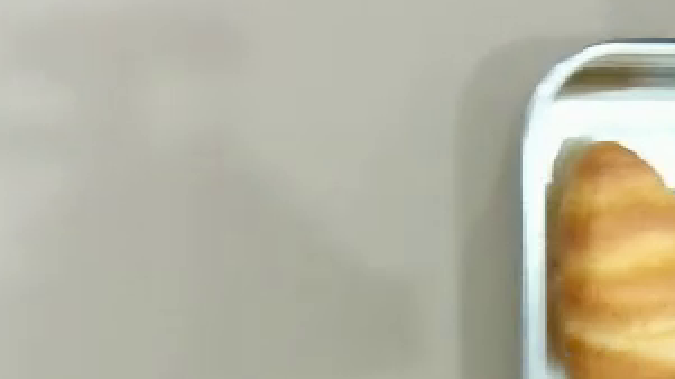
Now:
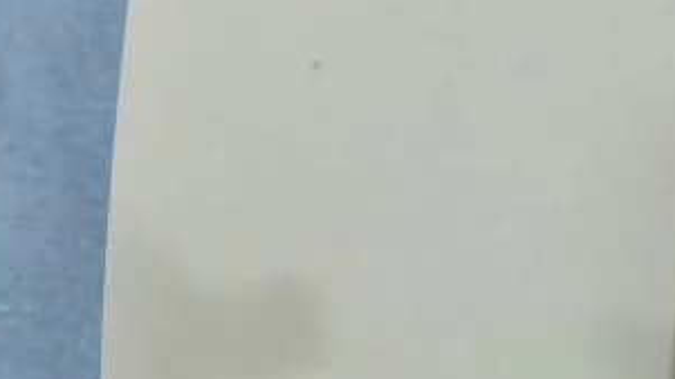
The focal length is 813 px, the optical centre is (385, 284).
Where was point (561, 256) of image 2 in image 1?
[301, 256]
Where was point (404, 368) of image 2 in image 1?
out of view
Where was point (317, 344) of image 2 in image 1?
[47, 366]
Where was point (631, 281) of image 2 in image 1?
[396, 279]
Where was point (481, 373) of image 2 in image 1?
out of view
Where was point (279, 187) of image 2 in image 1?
out of view
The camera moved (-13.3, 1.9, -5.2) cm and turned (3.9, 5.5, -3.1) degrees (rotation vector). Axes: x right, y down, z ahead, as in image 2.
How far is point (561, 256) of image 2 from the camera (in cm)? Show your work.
In image 1: (301, 256)
Lens distortion: small
Without the rotation = (301, 256) rotated by (-3.9, -5.5, 3.1) degrees = (221, 305)
Shift in x = 221 - 561 = -340 px
Pixels from centre = 221 - 385 = -164 px
Depth = (focal length · move right - pixels from centre · move ahead) / shift = (813 · (-13.3) - (-164) · (-5.2)) / (-340) = (-10812.9 - 852.8) / (-340) = -11665.7 / (-340) = 34.3 cm
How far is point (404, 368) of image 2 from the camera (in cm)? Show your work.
In image 1: out of view, so can't triangulate
Depth by eye ≈ 33.8 cm
